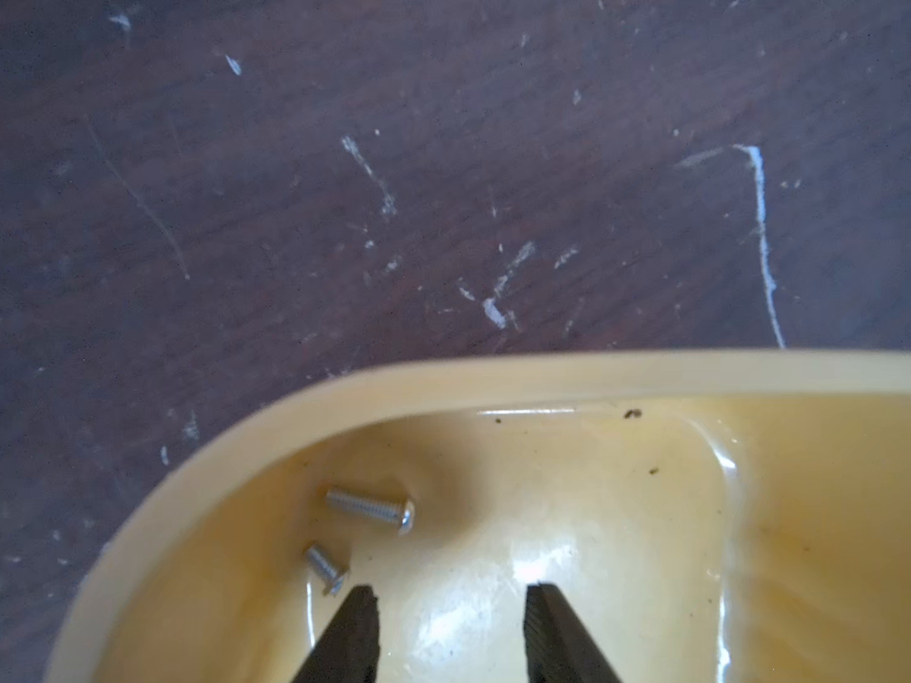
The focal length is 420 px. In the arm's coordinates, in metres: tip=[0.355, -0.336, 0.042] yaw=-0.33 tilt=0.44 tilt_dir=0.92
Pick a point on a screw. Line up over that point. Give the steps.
Screw: pixel (394, 512)
Where the gripper would land: (433, 551)
Gap right in the picture ≈ -0.011 m
Gap up in the picture ≈ 0.011 m
Picture right, in the arm's axes = (cos(yaw), sin(yaw)) = (cos(-0.33), sin(-0.33)) = (0.946, -0.324)
Picture up, in the arm's axes = (-sin(yaw), cos(yaw)) = (0.324, 0.946)
Move = gap right × picture right + gap up × picture up = -0.011 × (0.946, -0.324) + 0.011 × (0.324, 0.946) = (-0.007, 0.014) m
Goal = tip + move = (0.355, -0.336) + (-0.007, 0.014) = (0.348, -0.322) m
Length of the move = √((-0.007)² + 0.014²) = 0.016 m
Lined up to begin with (within 0.02 m)? 0.016 < 0.02, so yes
